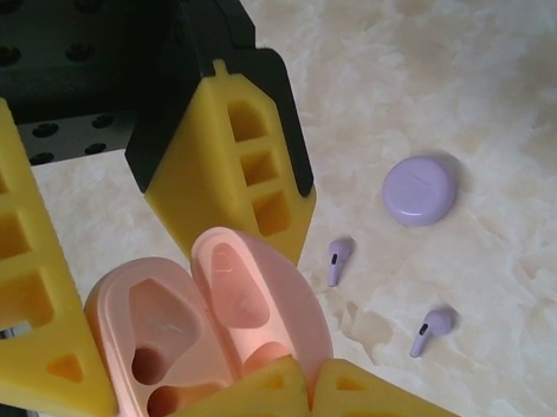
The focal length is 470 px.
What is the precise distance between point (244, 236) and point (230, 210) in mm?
19

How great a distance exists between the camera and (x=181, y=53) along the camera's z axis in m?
0.113

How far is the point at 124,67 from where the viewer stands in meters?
0.122

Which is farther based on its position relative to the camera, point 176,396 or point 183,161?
point 183,161

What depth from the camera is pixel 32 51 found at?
105mm

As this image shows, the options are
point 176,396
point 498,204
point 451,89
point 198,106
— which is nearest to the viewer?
point 176,396

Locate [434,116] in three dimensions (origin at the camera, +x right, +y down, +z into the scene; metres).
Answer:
(0.117, -0.069, 0.340)

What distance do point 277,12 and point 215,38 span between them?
402 mm

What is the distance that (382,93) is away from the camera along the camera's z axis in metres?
0.372

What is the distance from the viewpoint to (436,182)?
0.301m

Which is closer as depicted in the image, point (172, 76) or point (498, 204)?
point (172, 76)

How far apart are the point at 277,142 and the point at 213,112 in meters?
0.018

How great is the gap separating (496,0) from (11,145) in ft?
1.232

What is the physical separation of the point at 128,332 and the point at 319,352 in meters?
0.036

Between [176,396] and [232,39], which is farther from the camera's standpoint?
[232,39]

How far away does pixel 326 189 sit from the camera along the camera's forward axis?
36.5 centimetres

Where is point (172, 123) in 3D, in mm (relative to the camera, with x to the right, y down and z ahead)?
(-28, -22, 125)

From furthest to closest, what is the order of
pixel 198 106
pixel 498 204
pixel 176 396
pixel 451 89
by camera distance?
pixel 451 89
pixel 498 204
pixel 198 106
pixel 176 396

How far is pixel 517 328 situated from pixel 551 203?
0.264 ft

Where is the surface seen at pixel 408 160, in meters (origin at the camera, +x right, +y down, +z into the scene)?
(0.090, -0.033, 0.317)

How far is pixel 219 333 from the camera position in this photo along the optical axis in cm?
9.9

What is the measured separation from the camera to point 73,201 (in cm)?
53.5

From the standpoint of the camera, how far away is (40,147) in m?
0.132
